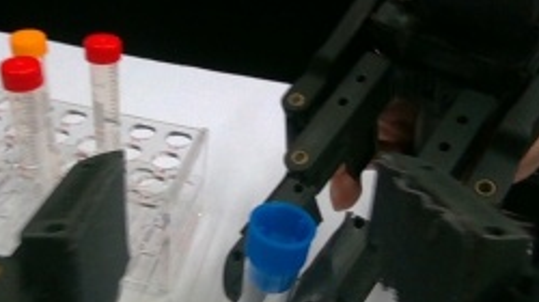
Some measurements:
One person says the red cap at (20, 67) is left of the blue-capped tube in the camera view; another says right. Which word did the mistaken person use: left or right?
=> right
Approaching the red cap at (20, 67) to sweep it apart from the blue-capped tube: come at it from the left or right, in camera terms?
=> right
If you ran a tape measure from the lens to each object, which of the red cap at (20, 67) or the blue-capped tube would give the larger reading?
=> the red cap
